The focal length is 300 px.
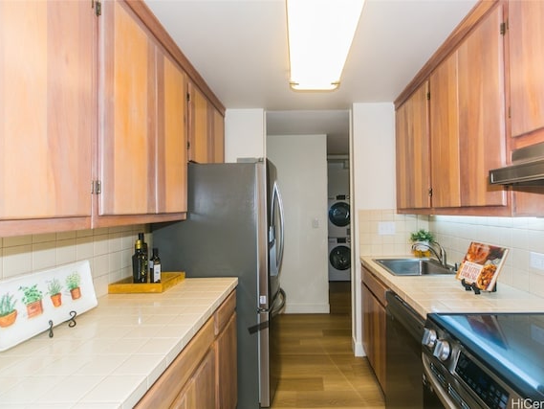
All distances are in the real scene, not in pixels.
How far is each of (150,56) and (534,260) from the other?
7.33 feet

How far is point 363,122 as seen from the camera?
2796 mm

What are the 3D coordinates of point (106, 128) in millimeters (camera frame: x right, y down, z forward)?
(-646, -296, 1194)

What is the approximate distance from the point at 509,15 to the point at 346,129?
2.56 meters

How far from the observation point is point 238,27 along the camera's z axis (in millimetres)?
1617

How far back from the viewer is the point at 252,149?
2.96m

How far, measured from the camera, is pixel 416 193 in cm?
228

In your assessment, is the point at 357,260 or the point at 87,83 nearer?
the point at 87,83

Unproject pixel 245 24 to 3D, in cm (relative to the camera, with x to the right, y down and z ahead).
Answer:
(-14, -96, 159)

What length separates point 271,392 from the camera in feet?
6.90

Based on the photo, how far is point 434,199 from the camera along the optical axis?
6.49 feet

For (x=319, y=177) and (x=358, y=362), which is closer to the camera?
(x=358, y=362)

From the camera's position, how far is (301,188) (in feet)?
13.2

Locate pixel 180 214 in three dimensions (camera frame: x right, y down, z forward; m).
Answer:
(-0.58, 0.06, 1.93)

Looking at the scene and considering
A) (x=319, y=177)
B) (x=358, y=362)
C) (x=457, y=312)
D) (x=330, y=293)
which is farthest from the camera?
(x=330, y=293)

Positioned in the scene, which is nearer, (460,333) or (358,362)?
(460,333)

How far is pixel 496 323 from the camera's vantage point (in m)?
1.16

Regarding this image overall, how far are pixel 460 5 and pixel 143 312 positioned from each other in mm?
2110

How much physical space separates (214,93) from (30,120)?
1.86 meters

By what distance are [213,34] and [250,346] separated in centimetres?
194

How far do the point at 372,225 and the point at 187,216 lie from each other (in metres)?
1.68

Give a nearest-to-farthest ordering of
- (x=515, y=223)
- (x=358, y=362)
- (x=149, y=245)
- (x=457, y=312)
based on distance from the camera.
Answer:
(x=457, y=312) < (x=515, y=223) < (x=149, y=245) < (x=358, y=362)

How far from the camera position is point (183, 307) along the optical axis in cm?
146
